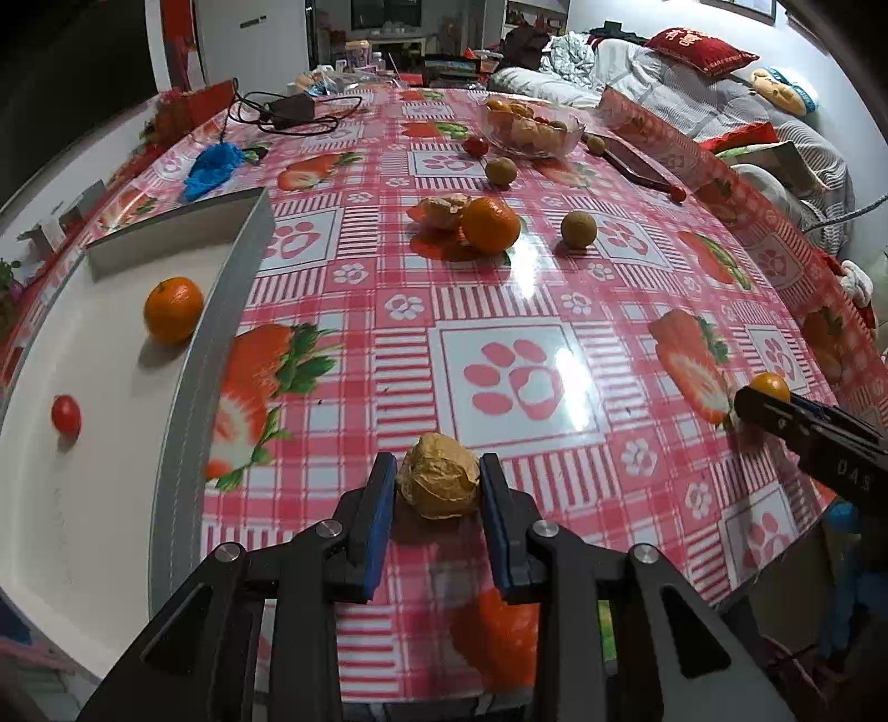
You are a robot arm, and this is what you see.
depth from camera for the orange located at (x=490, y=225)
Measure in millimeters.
About 175 millimeters.
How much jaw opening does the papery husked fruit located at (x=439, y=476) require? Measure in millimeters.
About 26 millimeters.
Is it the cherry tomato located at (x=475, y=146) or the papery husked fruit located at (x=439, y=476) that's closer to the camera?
The papery husked fruit.
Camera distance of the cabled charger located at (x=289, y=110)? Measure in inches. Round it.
About 14 inches.
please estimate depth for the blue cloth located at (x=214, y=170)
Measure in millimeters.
About 264 millimeters.
